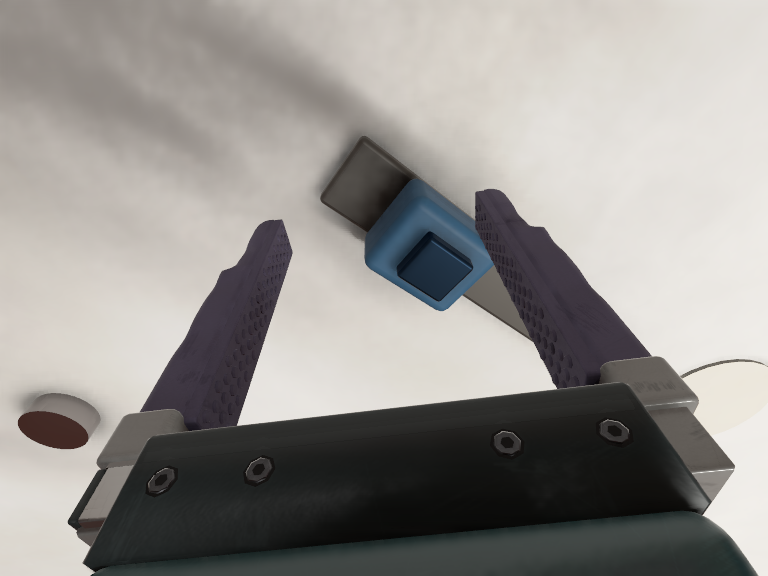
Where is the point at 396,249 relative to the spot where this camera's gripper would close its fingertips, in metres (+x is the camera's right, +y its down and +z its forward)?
(0.008, 0.008, 0.034)

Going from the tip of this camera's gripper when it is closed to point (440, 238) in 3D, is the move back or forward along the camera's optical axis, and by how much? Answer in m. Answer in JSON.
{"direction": "forward", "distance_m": 0.028}

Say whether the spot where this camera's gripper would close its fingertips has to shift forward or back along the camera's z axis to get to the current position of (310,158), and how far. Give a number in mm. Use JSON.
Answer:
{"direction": "forward", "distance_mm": 53}

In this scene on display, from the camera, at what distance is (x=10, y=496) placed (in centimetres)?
40.9

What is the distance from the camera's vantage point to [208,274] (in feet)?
0.85

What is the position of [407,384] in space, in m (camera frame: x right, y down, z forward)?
(0.020, 0.082, 0.329)

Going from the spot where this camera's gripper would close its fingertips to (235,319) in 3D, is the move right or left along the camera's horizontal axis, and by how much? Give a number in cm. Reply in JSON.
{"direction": "left", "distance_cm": 4.0}

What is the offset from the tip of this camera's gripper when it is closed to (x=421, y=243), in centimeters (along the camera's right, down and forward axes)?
(2.0, 0.6, 2.7)

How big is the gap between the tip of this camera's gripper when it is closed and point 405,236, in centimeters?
3.2

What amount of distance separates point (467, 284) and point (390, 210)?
0.06 meters

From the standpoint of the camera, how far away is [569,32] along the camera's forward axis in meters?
0.19

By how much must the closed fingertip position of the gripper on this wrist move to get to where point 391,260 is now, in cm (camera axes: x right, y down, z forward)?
(0.6, 1.3, 3.8)

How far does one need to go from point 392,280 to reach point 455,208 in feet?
0.17

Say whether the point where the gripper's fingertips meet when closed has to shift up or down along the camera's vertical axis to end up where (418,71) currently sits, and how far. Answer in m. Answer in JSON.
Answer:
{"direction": "up", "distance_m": 0.082}

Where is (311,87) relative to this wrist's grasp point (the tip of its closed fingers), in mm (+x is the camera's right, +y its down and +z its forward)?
(-36, -75, 32)

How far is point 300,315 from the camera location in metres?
0.28

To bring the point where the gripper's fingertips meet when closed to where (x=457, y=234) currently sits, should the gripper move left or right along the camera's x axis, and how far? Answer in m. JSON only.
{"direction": "right", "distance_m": 0.039}

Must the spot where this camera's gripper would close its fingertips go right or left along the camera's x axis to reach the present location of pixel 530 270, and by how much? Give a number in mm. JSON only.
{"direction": "right", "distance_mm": 43}

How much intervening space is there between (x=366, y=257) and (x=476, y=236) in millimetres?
59

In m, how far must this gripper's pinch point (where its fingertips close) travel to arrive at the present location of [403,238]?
0.03
